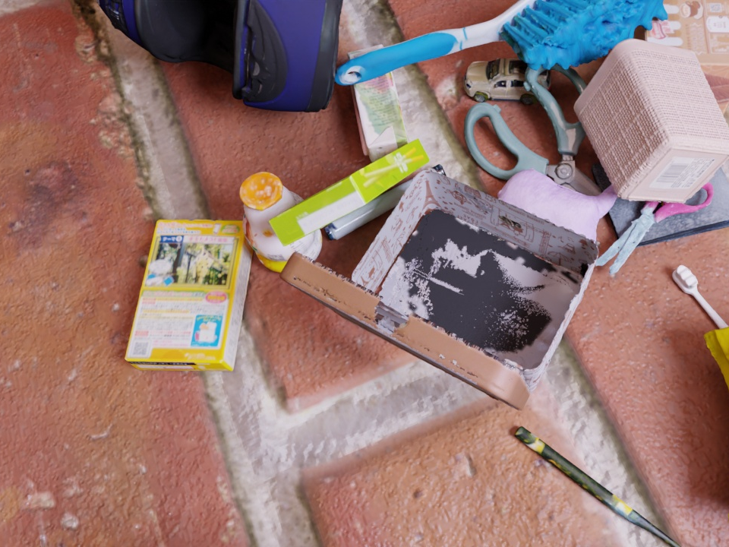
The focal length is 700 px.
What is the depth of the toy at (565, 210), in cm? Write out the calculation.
Endpoints: (512, 176), (605, 214)
True size: about 9.3 cm
Apparent size = sqrt((605 - 512)^2 + (214 - 176)^2) = 100 px
Depth = focal length * true size / apparent size = 700 * 9.3 / 100 = 65.1 cm
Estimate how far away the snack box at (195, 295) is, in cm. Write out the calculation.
Endpoints: (187, 220), (187, 370)
True size: about 13.6 cm
Apparent size = 370 - 220 = 150 px
Depth = focal length * true size / apparent size = 700 * 13.6 / 150 = 63.5 cm
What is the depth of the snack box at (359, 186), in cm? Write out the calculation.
Endpoints: (277, 234), (425, 151)
True size: about 14.6 cm
Apparent size = sqrt((425 - 277)^2 + (234 - 151)^2) = 170 px
Depth = focal length * true size / apparent size = 700 * 14.6 / 170 = 60.1 cm
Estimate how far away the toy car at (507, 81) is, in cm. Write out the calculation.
Endpoints: (464, 78), (550, 83)
True size: about 8.8 cm
Apparent size = sqrt((550 - 464)^2 + (83 - 78)^2) = 86 px
Depth = focal length * true size / apparent size = 700 * 8.8 / 86 = 71.6 cm
